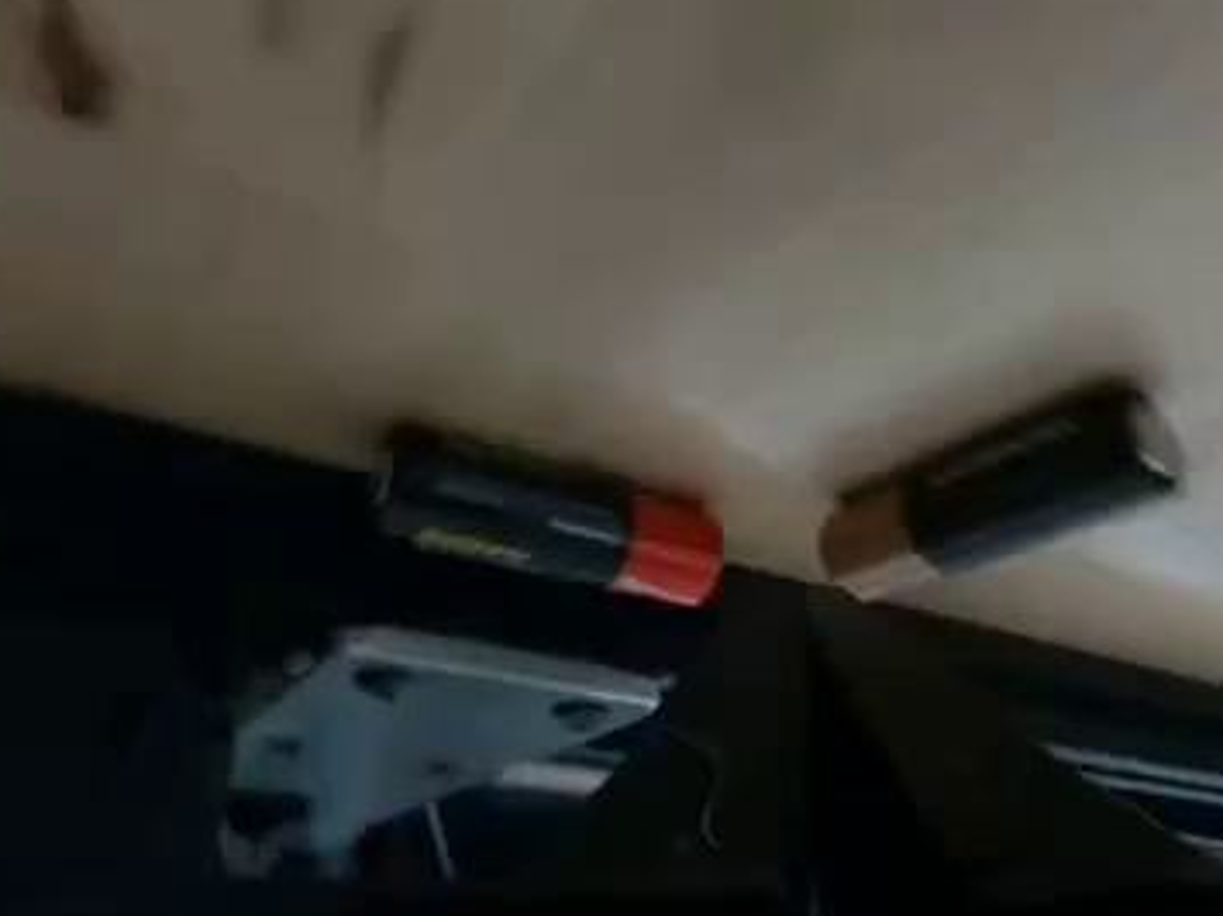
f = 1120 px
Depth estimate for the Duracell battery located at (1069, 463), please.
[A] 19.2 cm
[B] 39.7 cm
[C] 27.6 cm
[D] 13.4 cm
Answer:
D
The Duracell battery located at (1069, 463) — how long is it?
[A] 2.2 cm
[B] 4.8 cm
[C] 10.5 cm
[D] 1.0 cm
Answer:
B
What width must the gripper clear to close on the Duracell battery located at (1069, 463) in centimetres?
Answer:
1.5 cm.
